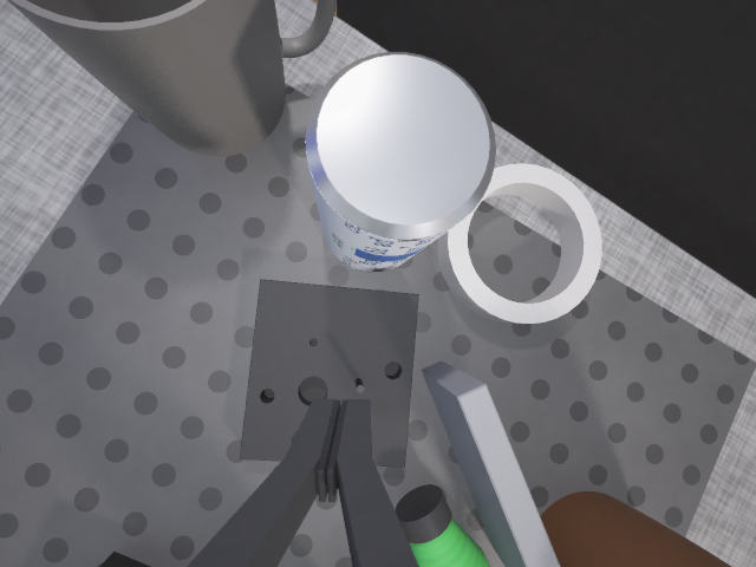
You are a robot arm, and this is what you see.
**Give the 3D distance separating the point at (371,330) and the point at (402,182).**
120 mm

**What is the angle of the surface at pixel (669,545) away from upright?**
2 deg

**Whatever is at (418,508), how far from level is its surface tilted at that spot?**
90 deg

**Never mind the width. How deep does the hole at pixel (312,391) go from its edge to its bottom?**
11 mm

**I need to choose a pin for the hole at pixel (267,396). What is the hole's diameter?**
8 mm

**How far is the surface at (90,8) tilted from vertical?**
3 deg

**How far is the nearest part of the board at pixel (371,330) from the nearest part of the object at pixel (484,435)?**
8 mm

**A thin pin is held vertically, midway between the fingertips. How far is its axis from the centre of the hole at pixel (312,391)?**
20 mm

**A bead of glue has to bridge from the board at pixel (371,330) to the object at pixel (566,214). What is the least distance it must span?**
23 mm

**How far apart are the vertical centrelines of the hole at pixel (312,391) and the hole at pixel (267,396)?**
26 mm

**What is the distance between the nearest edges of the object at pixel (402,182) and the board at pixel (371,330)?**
12 mm

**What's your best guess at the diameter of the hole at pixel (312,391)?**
17 mm

